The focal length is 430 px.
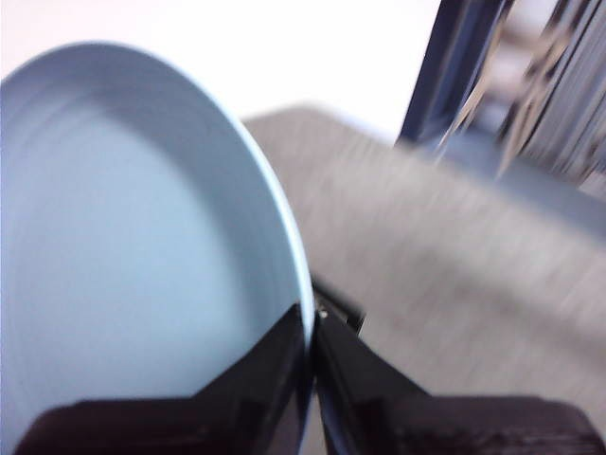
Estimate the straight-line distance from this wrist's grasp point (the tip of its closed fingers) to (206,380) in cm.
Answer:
5.5

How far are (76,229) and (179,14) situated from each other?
26.02 inches

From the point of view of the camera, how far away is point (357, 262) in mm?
628

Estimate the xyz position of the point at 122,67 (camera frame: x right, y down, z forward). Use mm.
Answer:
(-68, -58, 157)

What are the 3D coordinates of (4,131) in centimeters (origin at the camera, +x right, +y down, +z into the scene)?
(-12.4, -3.9, 17.5)

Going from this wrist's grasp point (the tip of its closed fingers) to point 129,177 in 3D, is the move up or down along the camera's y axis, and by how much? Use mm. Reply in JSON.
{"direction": "up", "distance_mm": 47}

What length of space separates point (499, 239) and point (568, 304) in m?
0.153

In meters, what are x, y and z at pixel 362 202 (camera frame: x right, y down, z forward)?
(0.092, -0.046, 0.761)

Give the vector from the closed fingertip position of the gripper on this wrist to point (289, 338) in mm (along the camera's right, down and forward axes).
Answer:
(-5, 0, -29)

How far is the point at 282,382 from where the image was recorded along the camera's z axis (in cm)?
8.8

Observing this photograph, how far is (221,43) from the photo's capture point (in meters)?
0.811

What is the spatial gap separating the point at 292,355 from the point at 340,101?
119.2 centimetres

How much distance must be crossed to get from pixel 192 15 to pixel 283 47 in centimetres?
25.1

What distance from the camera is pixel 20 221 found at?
0.185 m

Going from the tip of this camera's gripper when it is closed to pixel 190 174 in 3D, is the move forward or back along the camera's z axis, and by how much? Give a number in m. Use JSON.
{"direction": "forward", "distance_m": 0.027}

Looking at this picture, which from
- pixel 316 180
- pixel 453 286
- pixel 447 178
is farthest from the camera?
pixel 447 178

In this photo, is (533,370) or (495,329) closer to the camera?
(533,370)

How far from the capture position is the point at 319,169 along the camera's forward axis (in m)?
0.828

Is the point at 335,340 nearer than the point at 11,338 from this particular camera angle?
Yes

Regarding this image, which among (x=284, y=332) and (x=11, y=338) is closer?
(x=284, y=332)

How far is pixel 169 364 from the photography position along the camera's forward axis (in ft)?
0.543

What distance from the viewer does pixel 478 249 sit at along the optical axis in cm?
70.9

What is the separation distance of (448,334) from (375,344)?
10.3 centimetres

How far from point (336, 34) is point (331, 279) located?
0.727 meters

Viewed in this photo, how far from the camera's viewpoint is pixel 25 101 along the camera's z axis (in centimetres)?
16.9

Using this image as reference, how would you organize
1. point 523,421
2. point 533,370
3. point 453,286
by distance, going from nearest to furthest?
point 523,421
point 533,370
point 453,286

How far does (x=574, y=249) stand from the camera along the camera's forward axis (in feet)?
2.515
